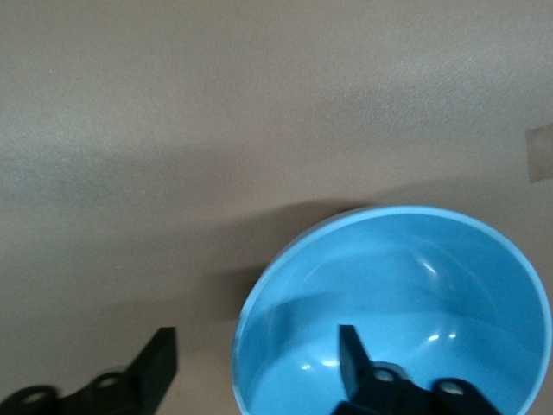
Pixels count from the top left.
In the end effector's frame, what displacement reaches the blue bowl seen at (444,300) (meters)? 0.101 m to the right; 0.012 m up; 0.019 m forward
